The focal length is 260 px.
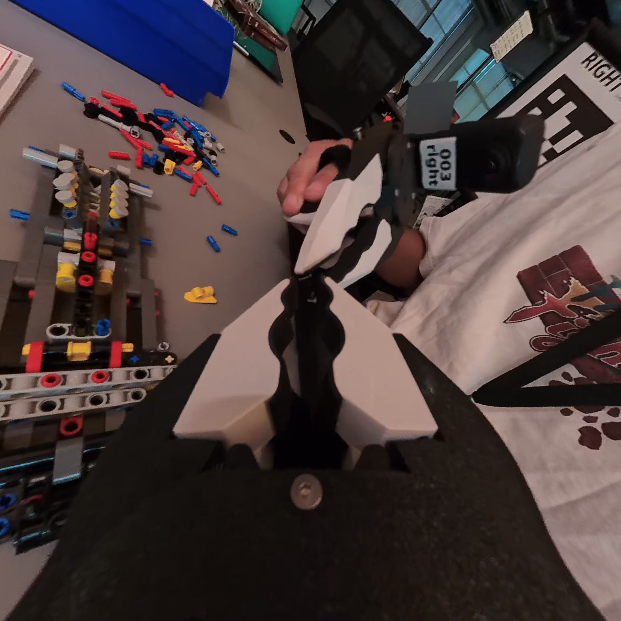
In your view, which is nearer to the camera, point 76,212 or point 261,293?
point 76,212

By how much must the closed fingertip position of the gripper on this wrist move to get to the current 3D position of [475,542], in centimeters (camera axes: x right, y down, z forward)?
(2.8, 5.3, -10.9)

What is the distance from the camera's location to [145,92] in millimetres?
302

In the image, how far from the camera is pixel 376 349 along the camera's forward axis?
0.294ft

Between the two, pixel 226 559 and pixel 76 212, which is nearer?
pixel 226 559

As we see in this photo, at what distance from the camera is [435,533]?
45mm

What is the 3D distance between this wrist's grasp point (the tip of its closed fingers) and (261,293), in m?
0.115

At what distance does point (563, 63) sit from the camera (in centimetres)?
50.7

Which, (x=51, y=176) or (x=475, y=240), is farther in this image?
(x=475, y=240)

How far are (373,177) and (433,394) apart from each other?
149 millimetres

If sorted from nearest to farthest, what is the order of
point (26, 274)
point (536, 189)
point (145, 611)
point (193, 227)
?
point (145, 611) < point (26, 274) < point (193, 227) < point (536, 189)

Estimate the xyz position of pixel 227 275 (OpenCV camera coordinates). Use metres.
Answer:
(-0.077, -0.032, 0.241)

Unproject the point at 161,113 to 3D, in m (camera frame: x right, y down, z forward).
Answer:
(-0.167, -0.221, 0.293)

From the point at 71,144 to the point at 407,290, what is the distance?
456mm

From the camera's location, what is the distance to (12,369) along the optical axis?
0.110m

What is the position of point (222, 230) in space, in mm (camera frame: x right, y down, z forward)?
(-90, -81, 266)

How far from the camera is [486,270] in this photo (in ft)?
0.889

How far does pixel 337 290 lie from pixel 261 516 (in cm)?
9.2

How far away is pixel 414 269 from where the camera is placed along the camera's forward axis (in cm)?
41.7

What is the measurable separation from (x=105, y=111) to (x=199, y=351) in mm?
296

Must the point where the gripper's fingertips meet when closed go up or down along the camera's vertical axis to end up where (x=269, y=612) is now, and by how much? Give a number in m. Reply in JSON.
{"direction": "down", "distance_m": 0.057}

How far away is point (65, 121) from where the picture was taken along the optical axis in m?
0.216

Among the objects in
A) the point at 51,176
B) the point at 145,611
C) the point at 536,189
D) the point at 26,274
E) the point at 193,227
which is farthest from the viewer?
the point at 536,189

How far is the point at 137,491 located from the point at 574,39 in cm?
88.8

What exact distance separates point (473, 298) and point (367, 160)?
0.606ft

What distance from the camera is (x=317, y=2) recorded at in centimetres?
398.7

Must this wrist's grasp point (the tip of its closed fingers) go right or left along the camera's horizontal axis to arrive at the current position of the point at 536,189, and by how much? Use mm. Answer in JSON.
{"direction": "right", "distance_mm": 248}
